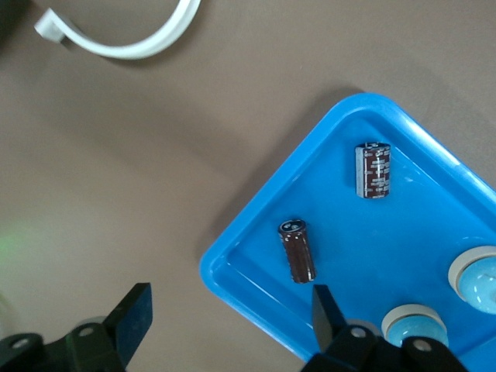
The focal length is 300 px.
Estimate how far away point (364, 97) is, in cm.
24.2
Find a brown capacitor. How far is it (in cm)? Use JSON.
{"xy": [291, 230], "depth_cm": 30.0}
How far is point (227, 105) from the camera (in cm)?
29.4
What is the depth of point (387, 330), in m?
0.331
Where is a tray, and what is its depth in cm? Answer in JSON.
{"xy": [384, 252], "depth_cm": 31.5}
